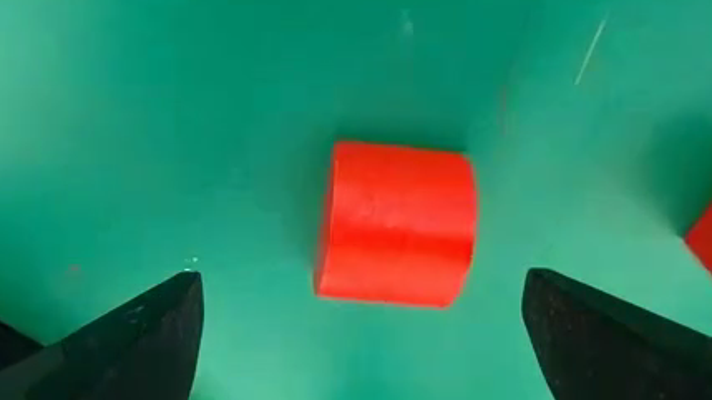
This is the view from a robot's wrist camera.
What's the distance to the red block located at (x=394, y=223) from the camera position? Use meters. 0.104 metres.
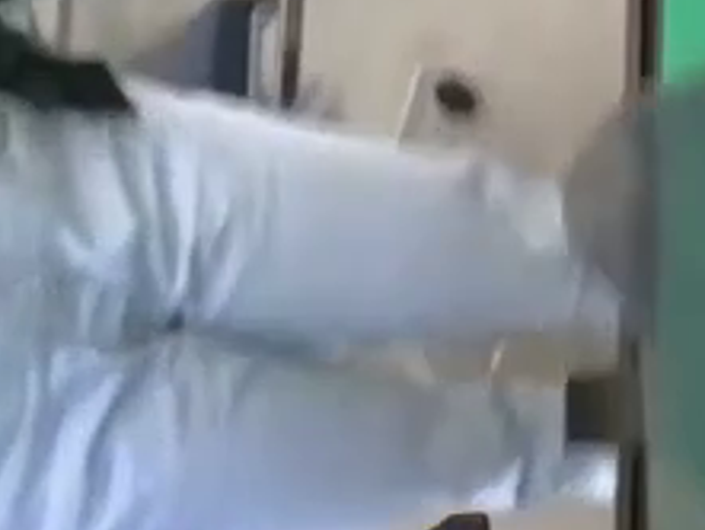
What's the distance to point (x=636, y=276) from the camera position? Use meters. 0.229 metres.
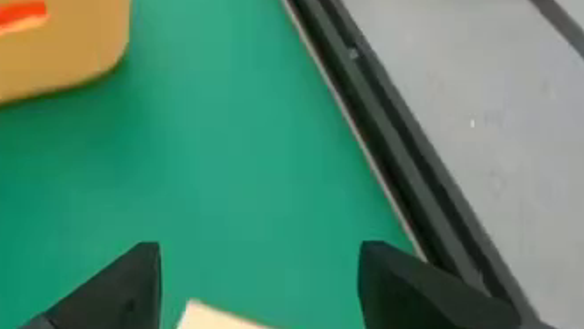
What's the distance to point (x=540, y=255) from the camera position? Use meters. 1.284 metres.
